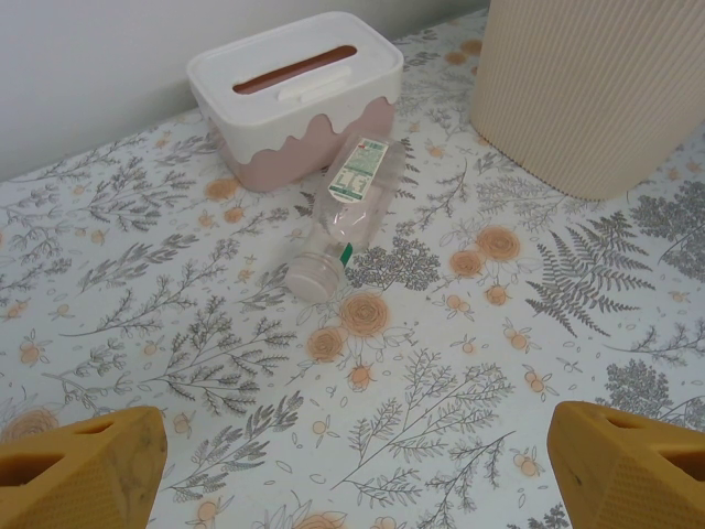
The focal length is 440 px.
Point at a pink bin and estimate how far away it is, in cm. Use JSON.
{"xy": [282, 94], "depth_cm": 38.6}
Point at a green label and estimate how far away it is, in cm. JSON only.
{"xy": [348, 187], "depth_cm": 36.3}
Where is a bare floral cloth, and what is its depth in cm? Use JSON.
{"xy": [390, 405], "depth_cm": 32.5}
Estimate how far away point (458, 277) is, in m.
0.387
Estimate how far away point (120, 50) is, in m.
0.456
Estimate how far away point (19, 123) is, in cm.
45.5
